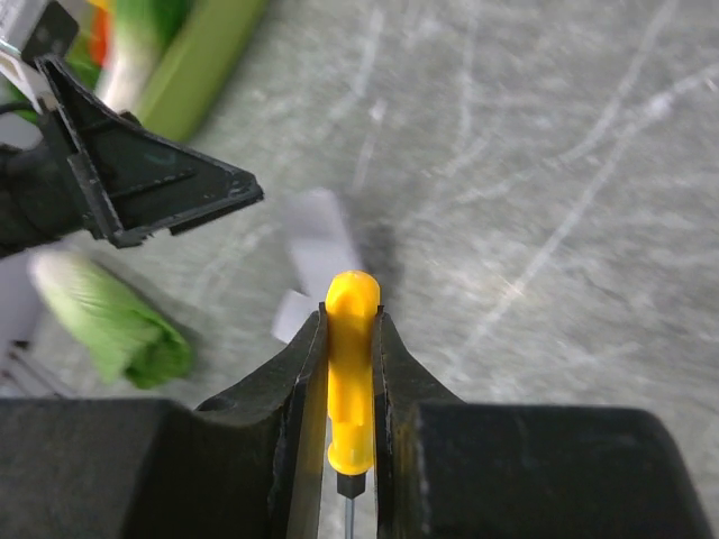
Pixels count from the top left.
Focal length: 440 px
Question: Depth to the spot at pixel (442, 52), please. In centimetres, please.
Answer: 40.9

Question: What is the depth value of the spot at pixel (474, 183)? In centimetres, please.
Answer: 36.4

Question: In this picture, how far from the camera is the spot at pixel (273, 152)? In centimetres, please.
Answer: 49.3

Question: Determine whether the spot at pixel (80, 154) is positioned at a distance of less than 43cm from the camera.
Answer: yep

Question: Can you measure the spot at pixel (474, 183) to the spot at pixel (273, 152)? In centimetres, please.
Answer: 24.0

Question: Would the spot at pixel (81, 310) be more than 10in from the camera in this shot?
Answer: yep

